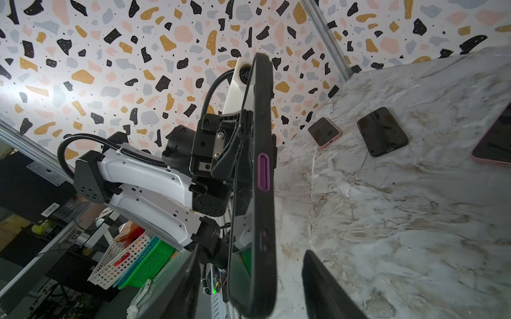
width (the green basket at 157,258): 9 centimeters
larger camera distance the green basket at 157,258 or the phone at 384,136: the green basket
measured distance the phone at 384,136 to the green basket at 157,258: 92 centimeters
